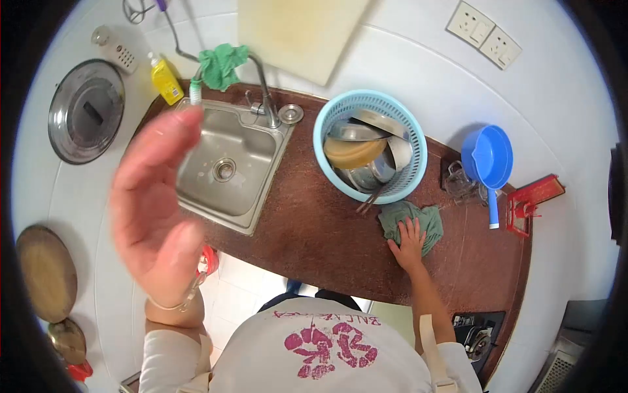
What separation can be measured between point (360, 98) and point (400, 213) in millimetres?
347

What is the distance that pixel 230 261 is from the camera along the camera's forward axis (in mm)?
1186

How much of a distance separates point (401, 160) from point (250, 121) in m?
0.504

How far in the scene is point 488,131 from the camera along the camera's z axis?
0.425m

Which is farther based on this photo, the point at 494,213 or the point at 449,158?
the point at 449,158

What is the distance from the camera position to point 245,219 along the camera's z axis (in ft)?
1.821

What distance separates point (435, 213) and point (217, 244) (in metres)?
0.681

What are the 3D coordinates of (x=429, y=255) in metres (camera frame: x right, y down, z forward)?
(0.355, 0.193, 0.551)

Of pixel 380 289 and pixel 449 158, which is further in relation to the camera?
pixel 449 158

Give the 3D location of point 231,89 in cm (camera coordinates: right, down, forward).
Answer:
(-32.2, -39.2, 62.4)

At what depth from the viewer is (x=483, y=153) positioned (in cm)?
45.3

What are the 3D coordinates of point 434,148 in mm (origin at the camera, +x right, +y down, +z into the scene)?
(422, -169, 631)

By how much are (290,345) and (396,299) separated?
0.438 meters

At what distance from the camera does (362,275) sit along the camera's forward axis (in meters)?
0.533

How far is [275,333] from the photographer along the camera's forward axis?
0.208 meters

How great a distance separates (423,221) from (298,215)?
1.267 ft

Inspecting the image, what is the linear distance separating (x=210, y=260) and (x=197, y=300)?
95.6 cm

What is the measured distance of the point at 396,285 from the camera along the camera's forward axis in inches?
20.70

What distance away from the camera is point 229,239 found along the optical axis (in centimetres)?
53.7

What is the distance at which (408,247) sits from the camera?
0.505m
